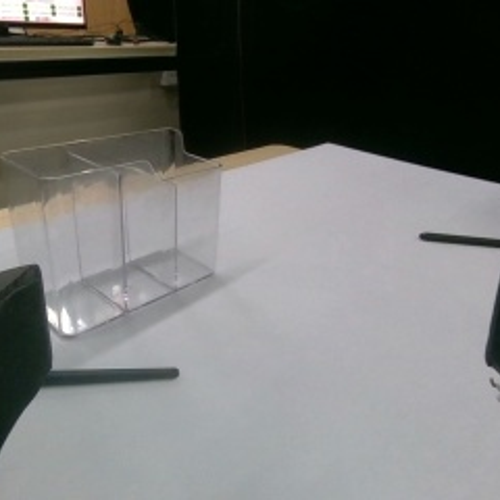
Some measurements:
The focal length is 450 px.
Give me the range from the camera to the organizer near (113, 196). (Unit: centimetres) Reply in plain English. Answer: The organizer near (113, 196) sits about 25.3 centimetres away.
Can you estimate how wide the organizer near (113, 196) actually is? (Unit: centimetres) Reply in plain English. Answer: Maybe 13.2 centimetres.
